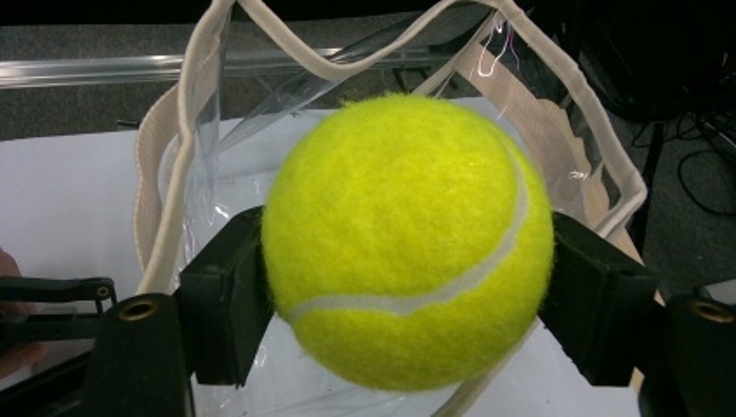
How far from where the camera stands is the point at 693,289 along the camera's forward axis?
44.72 inches

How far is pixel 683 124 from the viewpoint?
142.3 centimetres

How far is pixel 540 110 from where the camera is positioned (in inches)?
10.74

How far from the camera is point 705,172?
4.392ft

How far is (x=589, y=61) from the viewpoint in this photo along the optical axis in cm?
144.0

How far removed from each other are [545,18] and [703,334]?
1454 millimetres

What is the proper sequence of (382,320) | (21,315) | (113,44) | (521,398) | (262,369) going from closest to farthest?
(382,320), (21,315), (262,369), (521,398), (113,44)

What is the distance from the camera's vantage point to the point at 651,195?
1259 millimetres

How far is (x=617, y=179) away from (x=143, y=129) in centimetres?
22.3

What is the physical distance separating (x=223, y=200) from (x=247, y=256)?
0.287m

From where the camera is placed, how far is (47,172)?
12.64 inches

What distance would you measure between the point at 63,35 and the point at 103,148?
117.1 centimetres

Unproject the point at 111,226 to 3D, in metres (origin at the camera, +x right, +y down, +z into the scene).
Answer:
(-0.214, 0.016, 0.315)

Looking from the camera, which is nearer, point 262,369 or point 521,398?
point 262,369

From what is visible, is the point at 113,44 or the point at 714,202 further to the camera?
the point at 714,202

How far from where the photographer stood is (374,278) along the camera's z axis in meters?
0.065

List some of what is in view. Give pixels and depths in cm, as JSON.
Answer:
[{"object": "ball", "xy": [408, 240], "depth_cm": 6.5}]

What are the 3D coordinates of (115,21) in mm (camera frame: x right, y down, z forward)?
(-745, -551, 1107)
